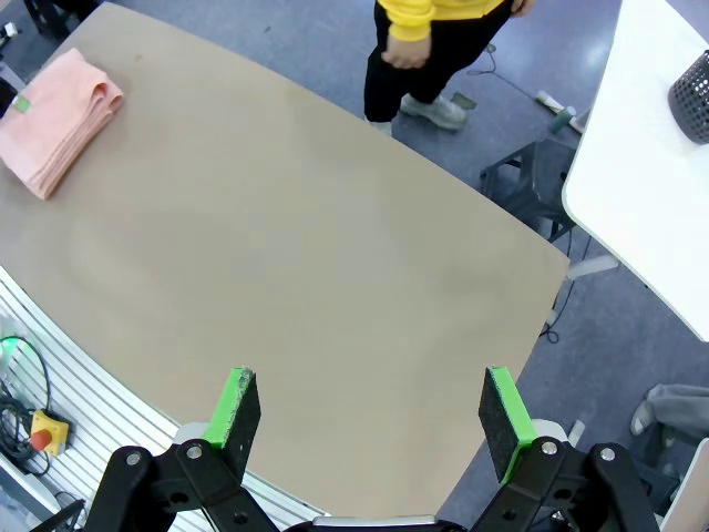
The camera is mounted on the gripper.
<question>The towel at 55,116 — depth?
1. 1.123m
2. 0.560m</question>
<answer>2</answer>
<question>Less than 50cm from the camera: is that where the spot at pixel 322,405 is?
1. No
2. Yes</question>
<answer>1</answer>
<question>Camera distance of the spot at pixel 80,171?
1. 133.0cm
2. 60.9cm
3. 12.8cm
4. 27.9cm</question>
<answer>2</answer>
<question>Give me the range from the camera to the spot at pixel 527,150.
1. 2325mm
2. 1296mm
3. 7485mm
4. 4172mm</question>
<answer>2</answer>
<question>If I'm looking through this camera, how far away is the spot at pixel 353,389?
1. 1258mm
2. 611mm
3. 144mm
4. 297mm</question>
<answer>2</answer>
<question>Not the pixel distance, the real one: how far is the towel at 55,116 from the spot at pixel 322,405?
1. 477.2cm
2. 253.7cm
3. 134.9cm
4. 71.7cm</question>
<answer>4</answer>
